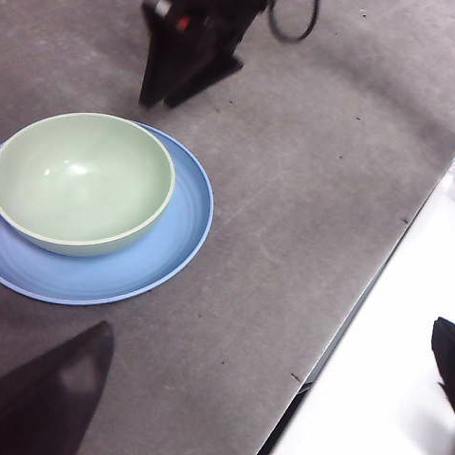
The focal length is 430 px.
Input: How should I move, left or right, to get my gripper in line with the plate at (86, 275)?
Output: Left
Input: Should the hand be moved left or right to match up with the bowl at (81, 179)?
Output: Left
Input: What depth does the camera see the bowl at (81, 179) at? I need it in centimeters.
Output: 41.2 centimetres
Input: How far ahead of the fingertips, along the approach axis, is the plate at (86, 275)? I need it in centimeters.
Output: 21.7 centimetres
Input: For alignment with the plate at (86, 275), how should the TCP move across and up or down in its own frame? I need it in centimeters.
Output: 15.7 centimetres to the left and 9.1 centimetres down
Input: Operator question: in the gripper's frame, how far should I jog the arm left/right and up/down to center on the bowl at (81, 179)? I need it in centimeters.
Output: 18.5 centimetres to the left and 3.0 centimetres down
